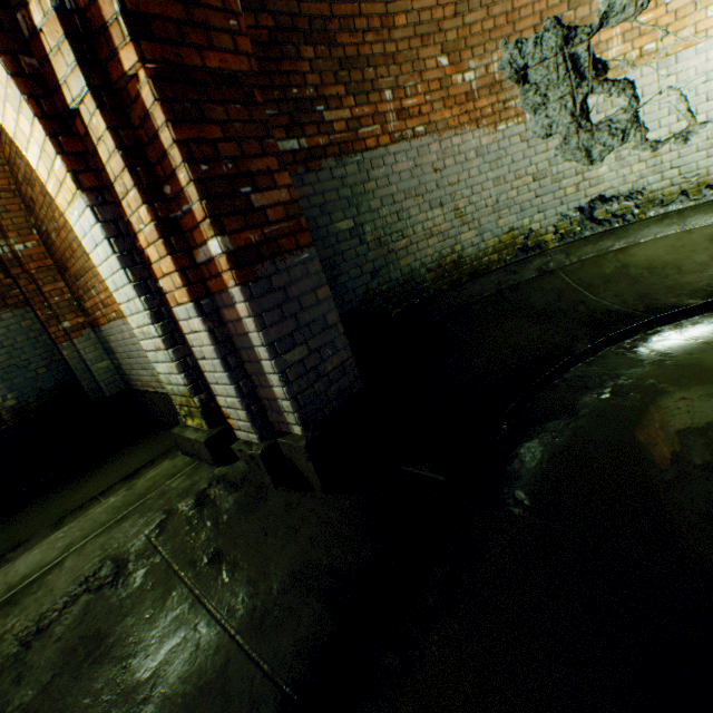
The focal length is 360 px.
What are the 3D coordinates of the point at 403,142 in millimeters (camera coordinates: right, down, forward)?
(494, -2236, 3717)

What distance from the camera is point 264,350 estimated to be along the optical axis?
214cm

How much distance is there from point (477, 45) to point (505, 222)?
1.81 m

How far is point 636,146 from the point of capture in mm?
4066

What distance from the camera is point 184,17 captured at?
1773 mm

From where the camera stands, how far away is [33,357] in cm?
561

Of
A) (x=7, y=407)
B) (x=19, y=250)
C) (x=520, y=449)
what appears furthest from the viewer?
(x=7, y=407)

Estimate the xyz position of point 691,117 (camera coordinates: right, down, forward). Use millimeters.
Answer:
(3617, -2582, 3852)

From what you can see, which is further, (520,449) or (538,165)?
(538,165)

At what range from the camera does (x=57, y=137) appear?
1.95 meters

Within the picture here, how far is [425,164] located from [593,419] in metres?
3.03

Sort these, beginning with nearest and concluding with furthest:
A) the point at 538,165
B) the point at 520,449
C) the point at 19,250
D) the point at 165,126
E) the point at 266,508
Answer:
the point at 165,126
the point at 266,508
the point at 520,449
the point at 538,165
the point at 19,250

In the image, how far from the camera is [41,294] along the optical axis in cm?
539

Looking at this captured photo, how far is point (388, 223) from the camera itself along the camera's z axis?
3.76 m

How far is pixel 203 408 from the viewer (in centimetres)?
254

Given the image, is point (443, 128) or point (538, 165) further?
point (538, 165)

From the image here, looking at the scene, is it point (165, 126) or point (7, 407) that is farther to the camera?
point (7, 407)

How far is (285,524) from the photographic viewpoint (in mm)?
2146

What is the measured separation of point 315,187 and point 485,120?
7.38 ft

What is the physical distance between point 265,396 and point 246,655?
1342mm

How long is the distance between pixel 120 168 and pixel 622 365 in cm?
373

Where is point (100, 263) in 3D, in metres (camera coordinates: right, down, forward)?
(-1.71, -0.62, 2.38)

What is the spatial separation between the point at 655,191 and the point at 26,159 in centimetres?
727
